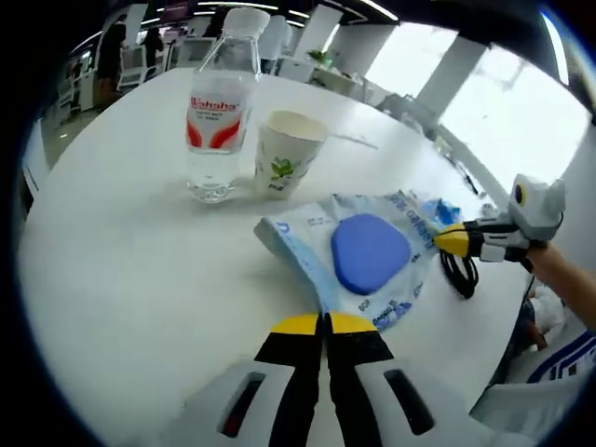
The camera is separated from the surface at (195, 169) by 14 centimeters.
Looking at the surface at (336, 287) and the surface at (179, 118), the one further back is the surface at (179, 118).
Seen from the camera, the surface at (258, 149) lies at a depth of 18 centimeters.
The surface at (152, 216) has a depth from the camera of 14 centimeters.
Seen from the camera, the surface at (318, 220) lies at a depth of 18 centimeters.
The surface at (312, 243) sits 16 centimeters from the camera.
The surface at (152, 216) and the surface at (318, 220) are 17 centimeters apart.
